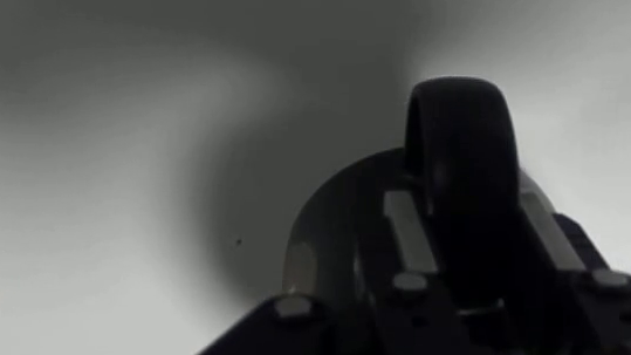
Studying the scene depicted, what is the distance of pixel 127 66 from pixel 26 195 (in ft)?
0.221

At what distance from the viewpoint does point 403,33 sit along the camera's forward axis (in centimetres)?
23.1

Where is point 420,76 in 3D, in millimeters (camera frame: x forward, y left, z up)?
(237, -31, 30)

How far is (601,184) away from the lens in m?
0.244

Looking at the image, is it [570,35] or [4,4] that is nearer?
[570,35]

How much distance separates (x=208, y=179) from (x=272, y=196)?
0.022m

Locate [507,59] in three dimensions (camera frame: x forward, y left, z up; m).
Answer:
(0.230, -0.055, 0.034)

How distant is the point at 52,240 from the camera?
0.955 feet

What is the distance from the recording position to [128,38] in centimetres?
24.7

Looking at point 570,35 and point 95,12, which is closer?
point 570,35

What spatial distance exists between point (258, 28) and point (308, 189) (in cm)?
5.6

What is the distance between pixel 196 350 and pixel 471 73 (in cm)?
14.9

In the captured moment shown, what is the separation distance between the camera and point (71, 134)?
26.7 cm

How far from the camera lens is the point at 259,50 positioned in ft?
0.793

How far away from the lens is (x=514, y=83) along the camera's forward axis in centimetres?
23.3

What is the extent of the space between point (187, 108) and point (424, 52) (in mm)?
77

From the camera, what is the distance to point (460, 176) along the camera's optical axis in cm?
15.7

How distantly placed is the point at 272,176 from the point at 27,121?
8.5 centimetres

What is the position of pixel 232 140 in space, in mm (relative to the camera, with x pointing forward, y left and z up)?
(258, 27, 12)

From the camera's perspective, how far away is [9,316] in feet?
1.026
